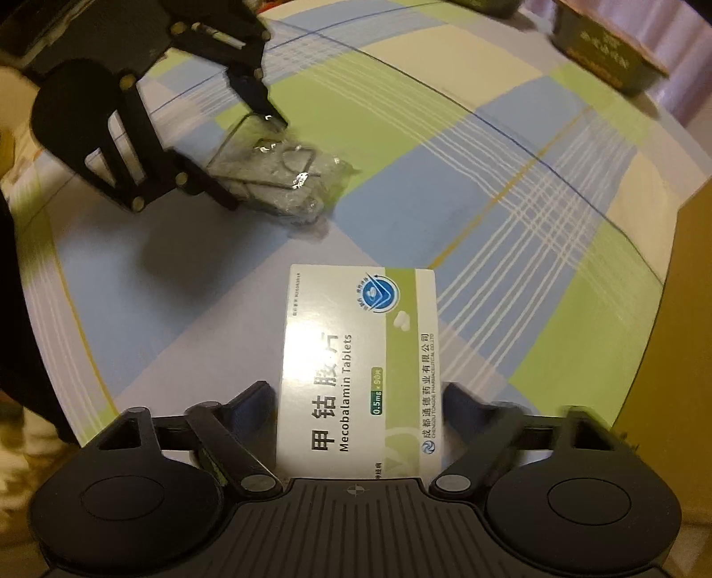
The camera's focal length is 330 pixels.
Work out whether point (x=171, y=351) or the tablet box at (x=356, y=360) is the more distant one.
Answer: It would be point (x=171, y=351).
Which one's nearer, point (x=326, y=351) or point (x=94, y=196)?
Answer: Point (x=326, y=351) is nearer.
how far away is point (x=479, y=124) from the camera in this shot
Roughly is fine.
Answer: It's roughly 223 mm from the lens.
